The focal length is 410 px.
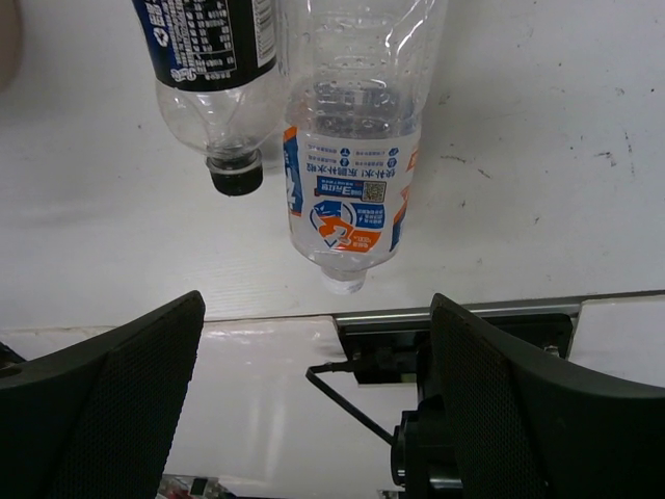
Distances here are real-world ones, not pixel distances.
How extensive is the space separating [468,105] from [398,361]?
0.262 meters

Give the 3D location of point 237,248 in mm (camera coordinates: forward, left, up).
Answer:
(327, 77, 5)

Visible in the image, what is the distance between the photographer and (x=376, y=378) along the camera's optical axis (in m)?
0.445

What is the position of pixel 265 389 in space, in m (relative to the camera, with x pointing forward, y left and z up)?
(0.493, 0.082, -0.162)

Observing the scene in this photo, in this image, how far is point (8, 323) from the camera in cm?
45.9

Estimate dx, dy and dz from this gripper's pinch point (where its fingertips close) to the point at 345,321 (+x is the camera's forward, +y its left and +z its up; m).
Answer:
(0.229, -0.018, -0.045)

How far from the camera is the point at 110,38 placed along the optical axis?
220 millimetres

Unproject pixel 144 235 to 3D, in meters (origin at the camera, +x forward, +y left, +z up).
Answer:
(0.329, 0.153, 0.016)

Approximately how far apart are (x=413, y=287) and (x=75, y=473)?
0.282m

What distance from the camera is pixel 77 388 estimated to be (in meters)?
0.078

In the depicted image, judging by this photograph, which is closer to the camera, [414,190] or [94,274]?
[414,190]

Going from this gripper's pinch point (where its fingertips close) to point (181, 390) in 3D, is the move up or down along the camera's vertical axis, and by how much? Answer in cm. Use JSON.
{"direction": "down", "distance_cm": 2.6}

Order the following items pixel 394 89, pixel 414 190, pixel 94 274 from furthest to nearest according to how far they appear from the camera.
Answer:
pixel 94 274
pixel 414 190
pixel 394 89

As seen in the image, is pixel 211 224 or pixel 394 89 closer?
pixel 394 89

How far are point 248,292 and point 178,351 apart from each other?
0.242m

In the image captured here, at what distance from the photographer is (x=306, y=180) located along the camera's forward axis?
0.195 meters

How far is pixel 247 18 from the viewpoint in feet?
0.535

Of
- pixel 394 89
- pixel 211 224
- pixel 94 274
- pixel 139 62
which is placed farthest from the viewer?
pixel 94 274

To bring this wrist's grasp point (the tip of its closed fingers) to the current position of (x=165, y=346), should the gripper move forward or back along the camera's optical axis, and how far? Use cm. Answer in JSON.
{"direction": "back", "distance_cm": 3.2}

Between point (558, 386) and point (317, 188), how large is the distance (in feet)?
0.481

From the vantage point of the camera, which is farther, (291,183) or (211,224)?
(211,224)

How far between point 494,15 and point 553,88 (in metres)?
0.051

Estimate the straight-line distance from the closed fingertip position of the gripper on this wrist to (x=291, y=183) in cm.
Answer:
8.0

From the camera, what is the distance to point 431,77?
0.215 m

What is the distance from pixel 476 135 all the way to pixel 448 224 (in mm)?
68

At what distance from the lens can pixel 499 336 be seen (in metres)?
0.102

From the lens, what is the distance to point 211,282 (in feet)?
1.188
